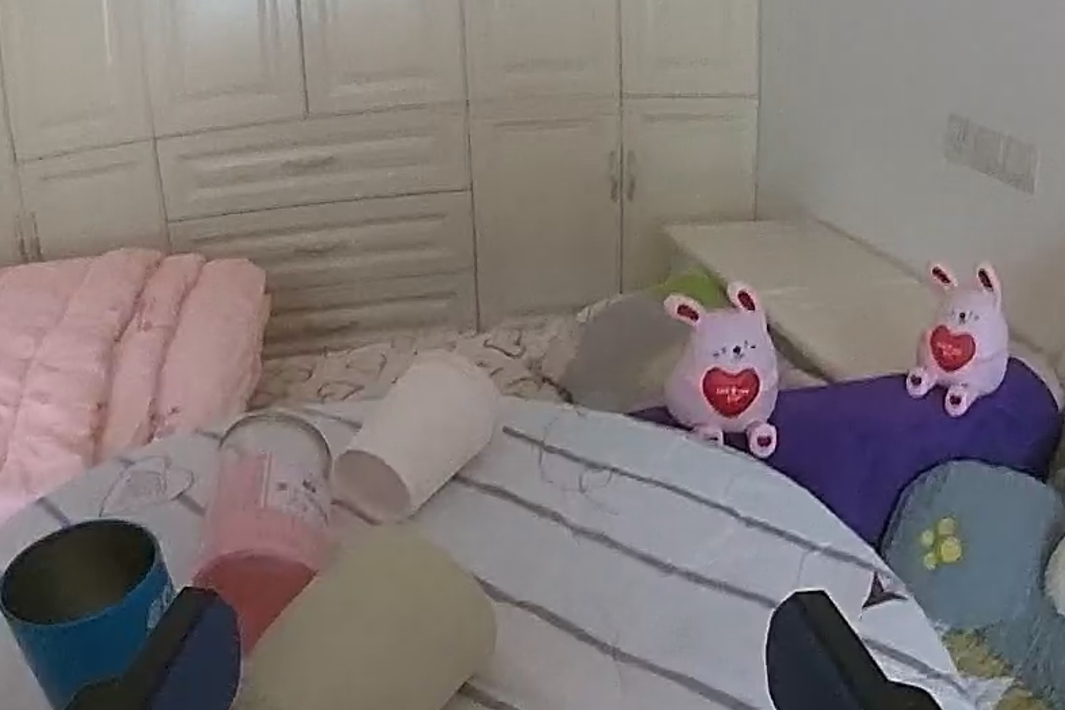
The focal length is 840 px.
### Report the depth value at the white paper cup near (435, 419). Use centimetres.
46.6 cm.

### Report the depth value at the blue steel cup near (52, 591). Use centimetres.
27.3 cm.

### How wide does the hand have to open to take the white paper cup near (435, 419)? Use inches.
2.3 in.

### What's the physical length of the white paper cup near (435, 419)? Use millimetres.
106 mm.

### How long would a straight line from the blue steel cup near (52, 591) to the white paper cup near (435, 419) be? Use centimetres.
24.0 cm.

